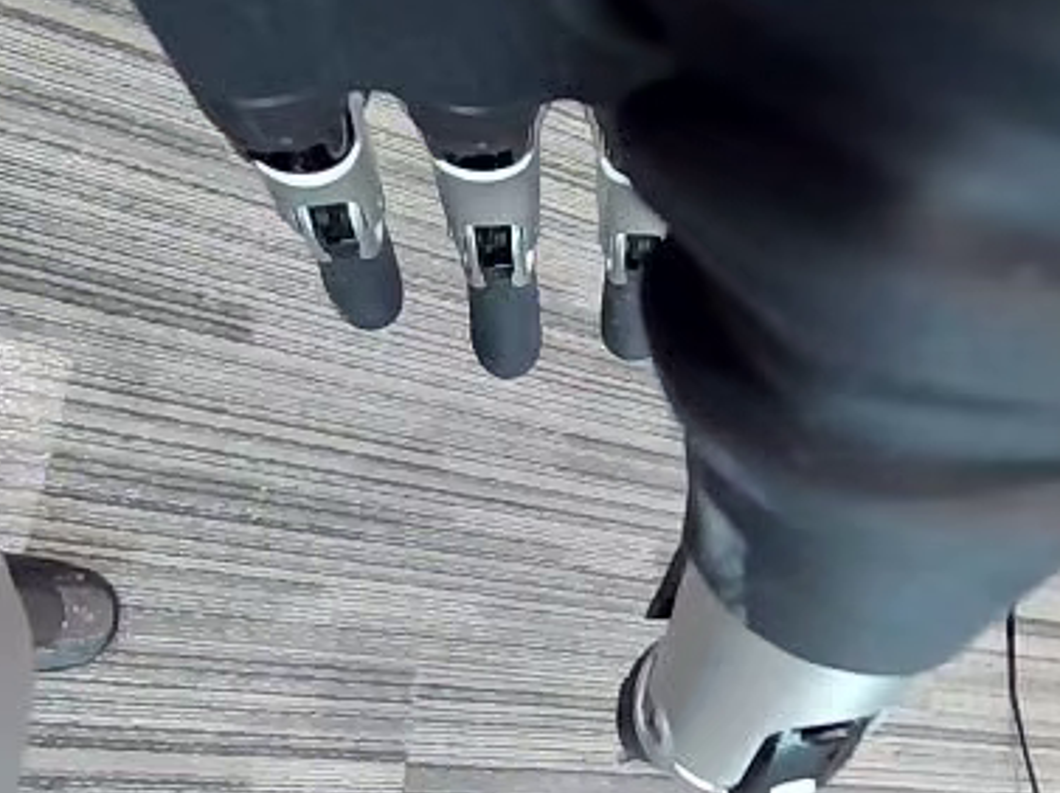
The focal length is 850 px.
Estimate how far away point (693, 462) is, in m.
0.081
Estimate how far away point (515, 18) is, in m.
0.072
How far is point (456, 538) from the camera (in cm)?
58.6
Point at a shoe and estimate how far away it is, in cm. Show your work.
Position in the image: (68, 600)
Edges: (55, 561), (86, 663)
Apparent size = √((86 - 55)² + (663 - 561)²) = 107 px
Real size ≈ 6.1 cm
Distance = focal length · real size / apparent size = 850 · 6.1 / 107 = 48.5 cm
